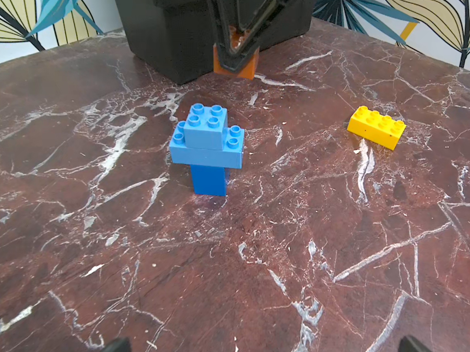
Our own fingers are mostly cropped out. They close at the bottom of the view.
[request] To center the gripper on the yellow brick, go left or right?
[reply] right
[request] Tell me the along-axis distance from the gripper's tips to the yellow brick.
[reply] ~27.8 centimetres
